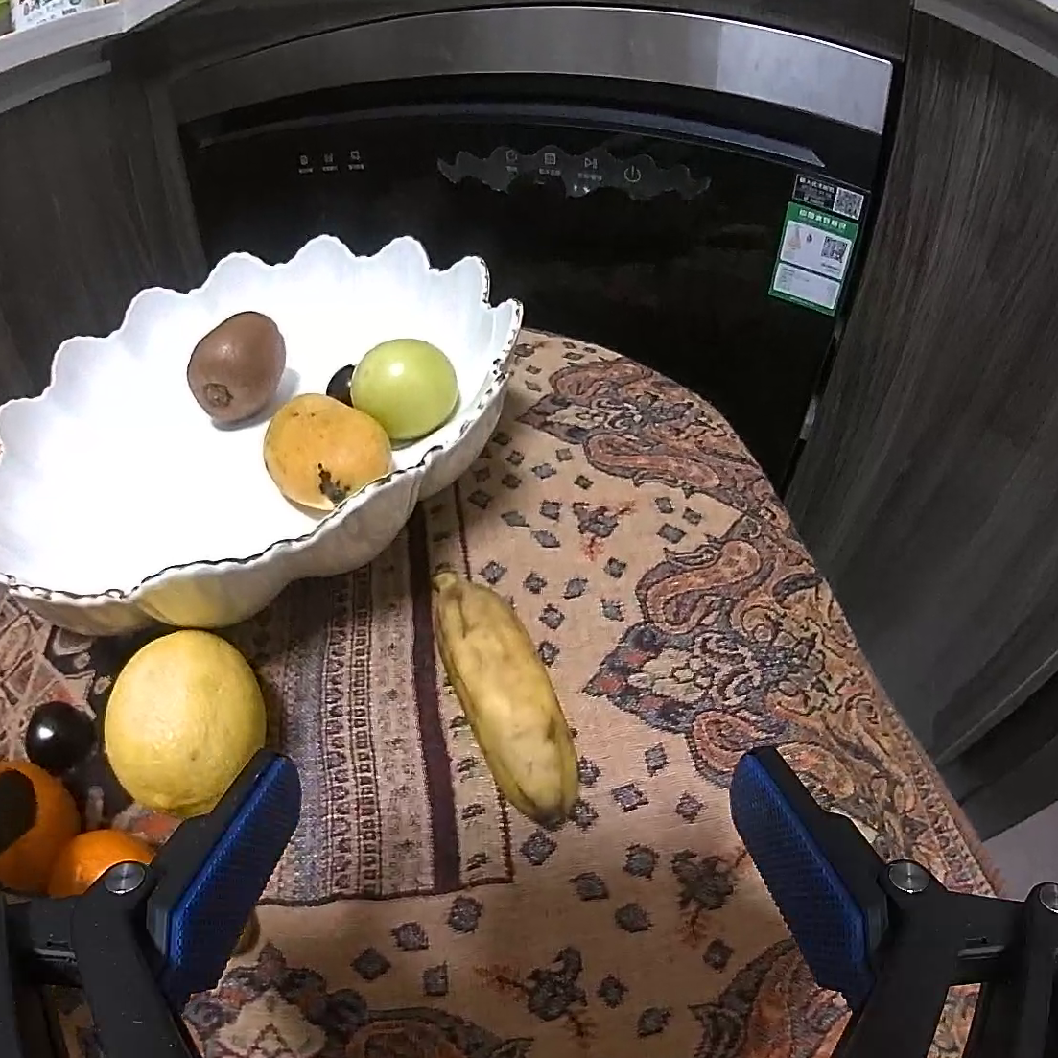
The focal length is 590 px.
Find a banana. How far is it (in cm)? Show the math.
Location: (497, 673)
Edge pixels: (464, 712), (546, 675)
Size in pixels = sqrt((546 - 464)**2 + (712 - 675)**2) = 90 px
Physical size ~ 2.8 cm
Depth = focal length * physical size / size in pixels = 590 * 2.8 / 90 = 18.4 cm
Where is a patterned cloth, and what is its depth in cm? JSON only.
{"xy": [459, 985], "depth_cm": 14.0}
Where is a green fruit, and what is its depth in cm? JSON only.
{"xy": [401, 384], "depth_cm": 24.5}
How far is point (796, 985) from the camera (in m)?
0.131
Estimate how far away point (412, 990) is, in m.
0.139
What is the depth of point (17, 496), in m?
0.219
